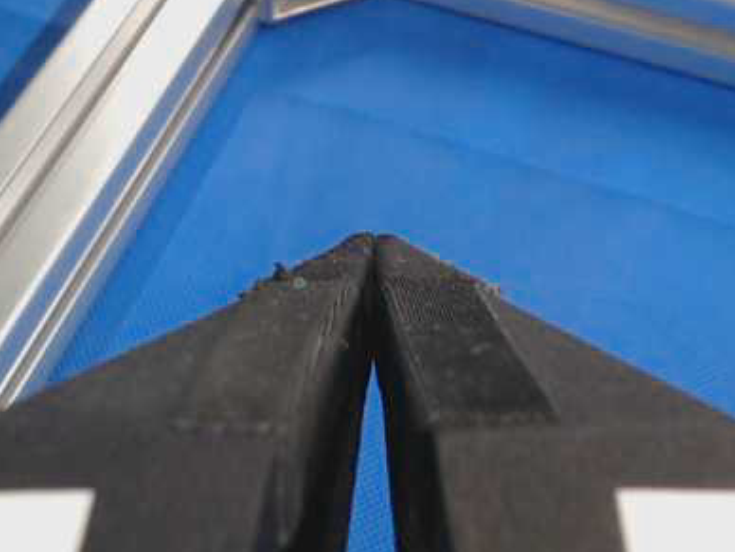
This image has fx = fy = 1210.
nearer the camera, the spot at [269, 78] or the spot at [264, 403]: The spot at [264, 403].
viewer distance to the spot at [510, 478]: 74 mm.
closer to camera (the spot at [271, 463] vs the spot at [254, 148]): The spot at [271, 463].
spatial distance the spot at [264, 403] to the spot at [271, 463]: 10 mm.
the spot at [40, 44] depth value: 310 mm.
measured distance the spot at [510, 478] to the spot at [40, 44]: 264 mm.
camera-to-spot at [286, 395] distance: 87 mm.
